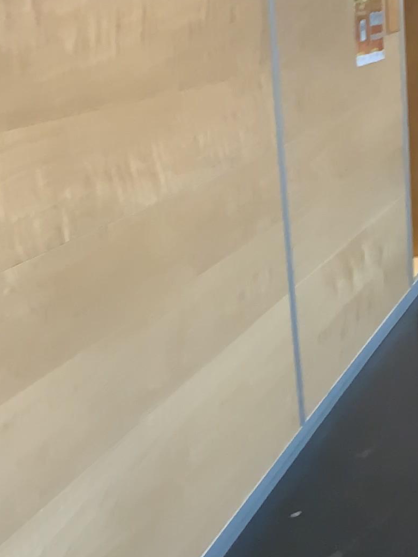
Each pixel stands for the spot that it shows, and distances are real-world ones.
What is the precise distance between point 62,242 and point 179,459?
787mm

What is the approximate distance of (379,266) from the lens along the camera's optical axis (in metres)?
4.14

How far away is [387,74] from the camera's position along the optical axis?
414 centimetres

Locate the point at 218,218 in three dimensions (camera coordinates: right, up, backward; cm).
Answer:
(3, 17, -242)

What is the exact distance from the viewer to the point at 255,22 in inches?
102

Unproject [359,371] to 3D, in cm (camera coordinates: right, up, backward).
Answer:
(63, -39, -370)

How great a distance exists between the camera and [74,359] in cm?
181

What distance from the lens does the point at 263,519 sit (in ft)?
8.67

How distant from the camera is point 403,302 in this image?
4.50 meters

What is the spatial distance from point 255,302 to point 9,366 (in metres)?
1.20

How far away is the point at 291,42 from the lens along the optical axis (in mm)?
2899

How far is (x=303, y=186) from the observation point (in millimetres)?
3058

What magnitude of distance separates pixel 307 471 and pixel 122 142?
1452 millimetres

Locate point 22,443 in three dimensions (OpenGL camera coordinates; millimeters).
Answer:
(-363, -320, -1655)

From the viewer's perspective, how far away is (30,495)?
168cm
